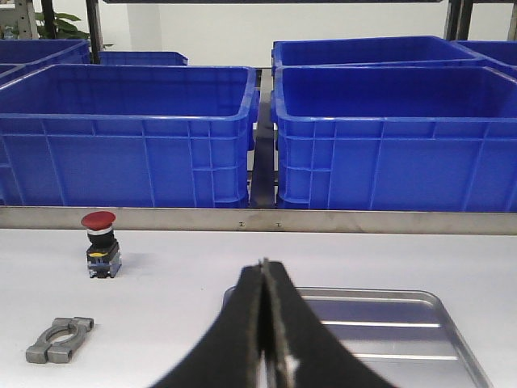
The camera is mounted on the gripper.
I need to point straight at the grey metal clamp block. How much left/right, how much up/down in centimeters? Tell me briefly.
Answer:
Translate 18.1 centimeters left and 19.5 centimeters down.
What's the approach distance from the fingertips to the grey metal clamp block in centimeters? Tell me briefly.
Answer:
Something like 18.5 centimeters.
